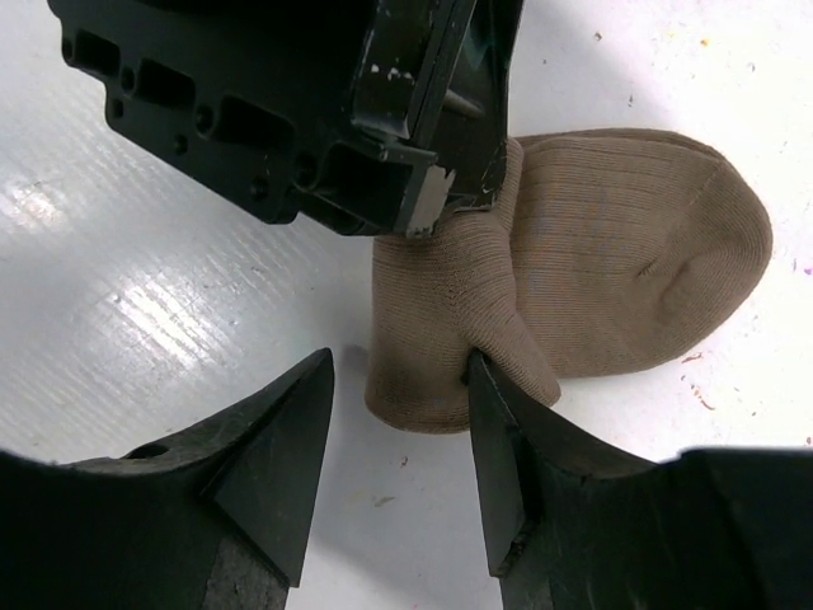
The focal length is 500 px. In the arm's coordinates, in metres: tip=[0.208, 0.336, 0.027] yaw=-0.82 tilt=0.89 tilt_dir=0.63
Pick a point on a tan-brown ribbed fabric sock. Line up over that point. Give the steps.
Tan-brown ribbed fabric sock: at (607, 259)
Going straight down, the gripper lands at: (399, 364)
Offset right in the image: about 0.069 m
Offset up in the image: about 0.033 m
Image right, in the arm's axes = (cos(yaw), sin(yaw)) = (cos(-0.82), sin(-0.82)) = (0.682, -0.731)
Image up, in the arm's axes = (-sin(yaw), cos(yaw)) = (0.731, 0.682)
Move = offset right * image right + offset up * image up = 0.069 * (0.682, -0.731) + 0.033 * (0.731, 0.682) = (0.071, -0.028) m
Goal = tip + move = (0.208, 0.336) + (0.071, -0.028) = (0.279, 0.308) m
Distance to move = sqrt(0.071^2 + (-0.028)^2) = 0.076 m
Lined up before the move (within 0.02 m)? 0.076 >= 0.02, so no
